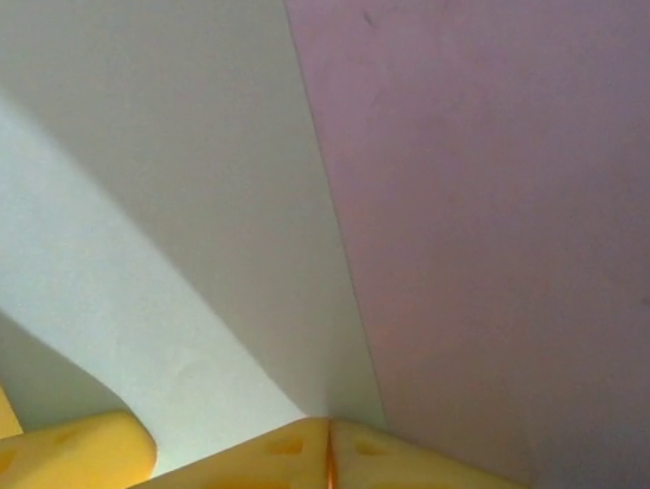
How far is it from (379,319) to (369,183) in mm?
19

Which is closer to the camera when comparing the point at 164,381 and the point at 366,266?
the point at 366,266

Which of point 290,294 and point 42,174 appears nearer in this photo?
point 290,294

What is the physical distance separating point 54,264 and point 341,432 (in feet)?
0.223

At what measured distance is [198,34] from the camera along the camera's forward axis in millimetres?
70

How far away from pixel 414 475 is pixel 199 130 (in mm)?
56

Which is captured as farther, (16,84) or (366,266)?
(16,84)

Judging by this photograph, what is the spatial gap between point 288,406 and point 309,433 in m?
0.015

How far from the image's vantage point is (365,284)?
0.229ft

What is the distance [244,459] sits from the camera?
7.5 cm

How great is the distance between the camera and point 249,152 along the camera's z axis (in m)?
0.073

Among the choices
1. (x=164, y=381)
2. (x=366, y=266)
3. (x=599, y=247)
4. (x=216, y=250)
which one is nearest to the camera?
(x=599, y=247)

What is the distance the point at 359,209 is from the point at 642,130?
0.104ft

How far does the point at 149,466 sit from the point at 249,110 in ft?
0.289

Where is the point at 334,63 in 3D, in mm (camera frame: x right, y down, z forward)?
(1, -19, 57)

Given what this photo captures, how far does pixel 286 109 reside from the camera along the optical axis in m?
0.065

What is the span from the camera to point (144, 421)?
0.401ft

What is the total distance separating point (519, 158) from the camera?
0.156 ft

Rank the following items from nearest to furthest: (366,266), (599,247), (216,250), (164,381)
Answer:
(599,247), (366,266), (216,250), (164,381)

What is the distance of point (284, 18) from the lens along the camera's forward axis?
59 millimetres

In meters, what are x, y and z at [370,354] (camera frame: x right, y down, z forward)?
(0.006, 0.015, 0.076)

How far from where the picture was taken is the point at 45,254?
0.110 m

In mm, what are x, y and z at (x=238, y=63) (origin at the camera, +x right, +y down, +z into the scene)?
(-11, -22, 67)
